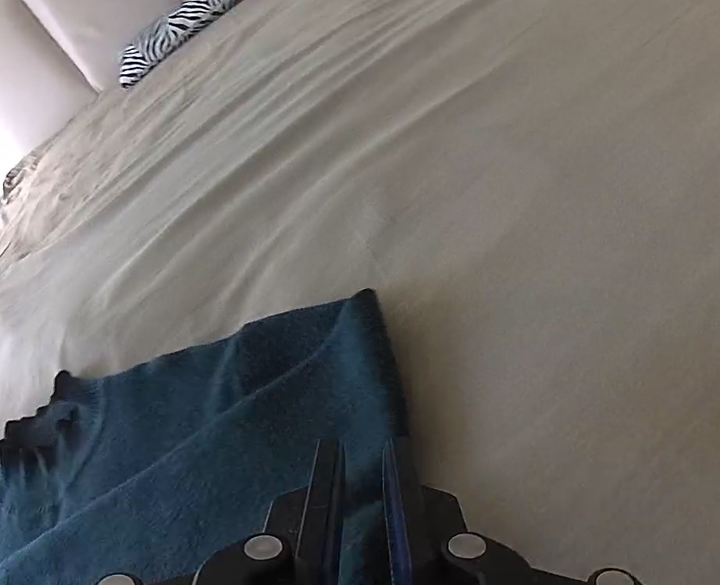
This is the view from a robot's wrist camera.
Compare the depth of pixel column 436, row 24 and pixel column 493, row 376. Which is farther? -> pixel column 436, row 24
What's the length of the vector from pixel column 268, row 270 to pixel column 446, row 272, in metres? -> 0.090
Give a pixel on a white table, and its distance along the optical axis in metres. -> No white table visible
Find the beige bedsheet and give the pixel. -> column 610, row 217
